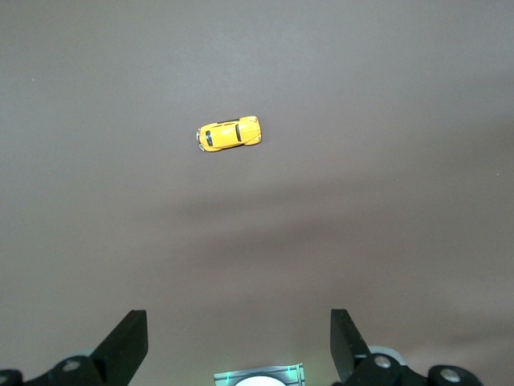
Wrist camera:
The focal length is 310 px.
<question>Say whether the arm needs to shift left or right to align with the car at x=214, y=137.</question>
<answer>left</answer>
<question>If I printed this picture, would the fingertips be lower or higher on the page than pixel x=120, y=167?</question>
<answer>Lower</answer>
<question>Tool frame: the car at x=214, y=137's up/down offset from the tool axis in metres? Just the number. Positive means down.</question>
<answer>-0.129</answer>
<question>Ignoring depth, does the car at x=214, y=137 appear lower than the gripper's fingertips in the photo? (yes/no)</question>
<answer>No</answer>
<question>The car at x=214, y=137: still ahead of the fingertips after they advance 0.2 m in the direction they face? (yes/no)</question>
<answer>Yes</answer>
